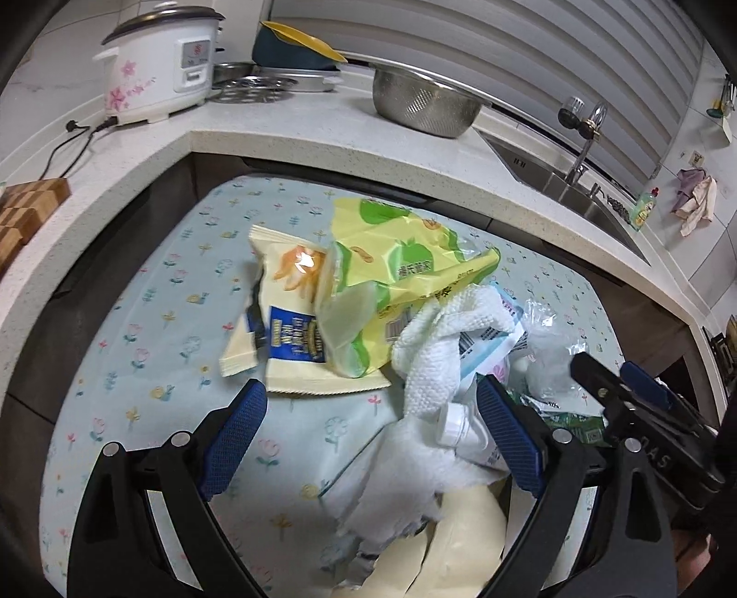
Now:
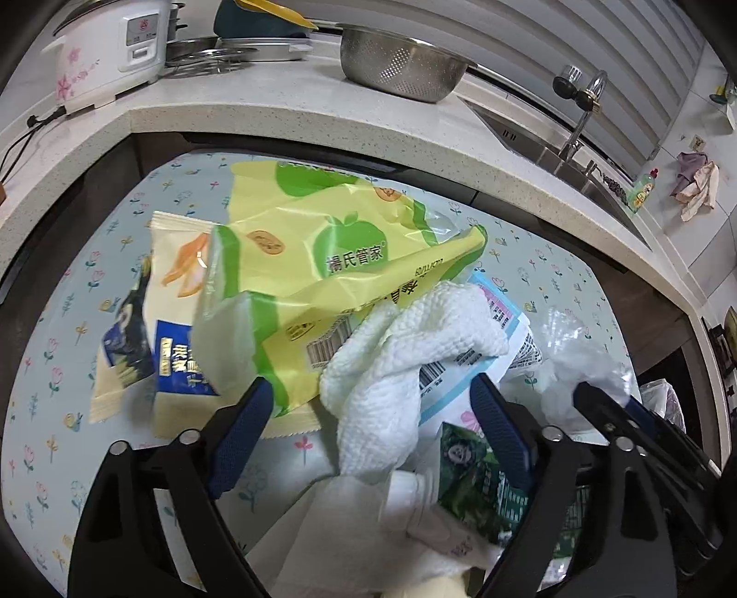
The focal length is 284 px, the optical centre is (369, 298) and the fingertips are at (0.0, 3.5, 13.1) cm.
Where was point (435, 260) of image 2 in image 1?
[469, 270]
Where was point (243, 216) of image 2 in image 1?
[343, 236]
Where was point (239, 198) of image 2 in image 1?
[338, 223]
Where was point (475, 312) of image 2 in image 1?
[493, 301]
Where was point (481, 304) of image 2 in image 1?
[496, 298]
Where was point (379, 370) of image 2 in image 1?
[439, 333]
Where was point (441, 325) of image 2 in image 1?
[474, 307]
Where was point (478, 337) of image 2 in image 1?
[496, 316]
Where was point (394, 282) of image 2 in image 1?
[444, 283]
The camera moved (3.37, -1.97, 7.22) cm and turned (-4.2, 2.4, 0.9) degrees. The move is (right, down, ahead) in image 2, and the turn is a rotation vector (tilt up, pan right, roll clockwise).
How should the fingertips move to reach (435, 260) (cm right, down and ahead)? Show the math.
Match in image 1: (469, 270)
Lens distortion: too large to triangulate
Depth ≈ 13.2 cm
Right of the camera = (x − centre x) × depth / focal length = (435 − 369) × 13.2 / 284 = 3.1 cm
Down from the camera = (y − centre y) × depth / focal length = (260 − 298) × 13.2 / 284 = -1.8 cm
Offset = (right, down, depth) − fingertips = (3.1, -1.8, 13.2) − (0.0, 3.5, 13.1) = (3.1, -5.3, 0.1) cm
If I closed now, would that point be between the fingertips? no
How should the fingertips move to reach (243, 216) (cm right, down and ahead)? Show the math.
Match in image 1: (343, 236)
Lens distortion: too large to triangulate
Depth ≈ 12.5 cm
Right of the camera ≈ -6.2 cm
Down from the camera ≈ -4.0 cm
Offset = (right, down, depth) − fingertips = (-6.2, -4.0, 12.5) − (0.0, 3.5, 13.1) = (-6.2, -7.5, -0.6) cm
If I closed now, would that point be between the fingertips? no
